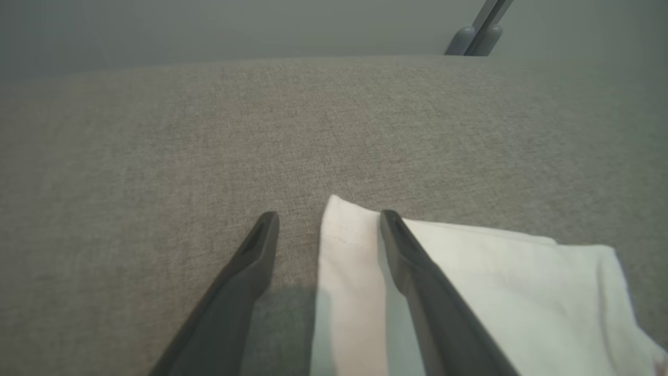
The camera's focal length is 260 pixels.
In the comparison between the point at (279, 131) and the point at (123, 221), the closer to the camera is the point at (123, 221).
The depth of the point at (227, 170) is 4.1 inches.
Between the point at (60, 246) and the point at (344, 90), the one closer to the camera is the point at (60, 246).
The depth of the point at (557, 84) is 7.9 inches.
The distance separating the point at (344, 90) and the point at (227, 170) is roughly 3.2 inches.
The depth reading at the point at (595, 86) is 8.4 inches.
